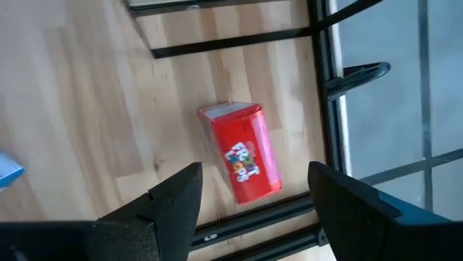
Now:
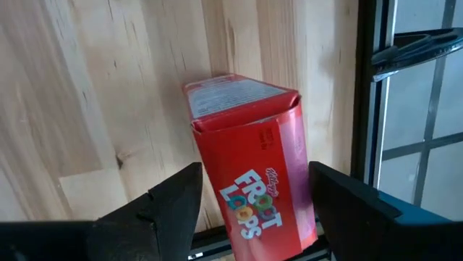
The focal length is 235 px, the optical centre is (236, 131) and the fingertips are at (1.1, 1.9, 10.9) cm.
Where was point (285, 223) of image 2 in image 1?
[260, 172]
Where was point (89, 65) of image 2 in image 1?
[139, 100]
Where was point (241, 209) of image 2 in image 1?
[236, 163]
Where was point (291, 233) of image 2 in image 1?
[264, 178]
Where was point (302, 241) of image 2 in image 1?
[271, 185]
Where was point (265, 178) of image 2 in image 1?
[247, 147]
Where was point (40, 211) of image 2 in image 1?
[101, 203]
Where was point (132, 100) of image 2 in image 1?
[165, 123]
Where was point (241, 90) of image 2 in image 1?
[233, 107]
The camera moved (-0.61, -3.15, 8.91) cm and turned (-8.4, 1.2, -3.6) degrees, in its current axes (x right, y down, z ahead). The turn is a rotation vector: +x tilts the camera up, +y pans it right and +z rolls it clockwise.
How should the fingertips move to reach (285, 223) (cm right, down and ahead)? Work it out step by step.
Match in image 1: (260, 172)
Lens distortion: small
With the camera's turn undone = (260, 172) rotated by (8.4, -1.2, 3.6) degrees = (253, 138)
Disparity in y = 138 − 223 = -85 px
Pixels from centre = 138 − 131 = 7 px
Depth = (focal length × move down − pixels from centre × move ahead) / disparity = (235 × (-3.15) − 7 × 8.91) / (-85) = (-740.25 − 62.37) / (-85) = -802.62 / (-85) = 9.4 cm
Right of the camera = (x − centre x) × depth / focal length = (285 − 236) × 9.4 / 235 = 2.0 cm
Down from the camera = (y − centre y) × depth / focal length = (223 − 131) × 9.4 / 235 = 3.7 cm
From the fingertips = (right, down, depth) − fingertips = (2.0, 3.7, 9.4) − (1.1, 1.9, 10.9) = (0.9, 1.8, -1.5) cm
Would closing now pinch that exact spot? maybe
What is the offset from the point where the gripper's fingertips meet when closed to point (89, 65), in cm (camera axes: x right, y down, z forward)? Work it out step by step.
Match in image 1: (139, 100)
Lens distortion: small
With the camera's turn undone = (139, 100) rotated by (8.4, -1.2, 3.6) degrees = (133, 57)
Disparity in x = 133 − 89 = 44 px
Pixels from centre = 133 − 236 = -103 px
Depth = (focal length × move right − pixels from centre × move ahead) / disparity = (235 × (-0.61) − (-103) × 8.91) / 44 = (-143.35 − (-917.73)) / 44 = 774.38 / 44 = 17.6 cm
Right of the camera = (x − centre x) × depth / focal length = (89 − 236) × 17.6 / 235 = -11.0 cm
Down from the camera = (y − centre y) × depth / focal length = (65 − 131) × 17.6 / 235 = -4.9 cm
From the fingertips = (right, down, depth) − fingertips = (-11.0, -4.9, 17.6) − (1.1, 1.9, 10.9) = (-12.1, -6.8, 6.7) cm
Would closing now pinch that exact spot? no
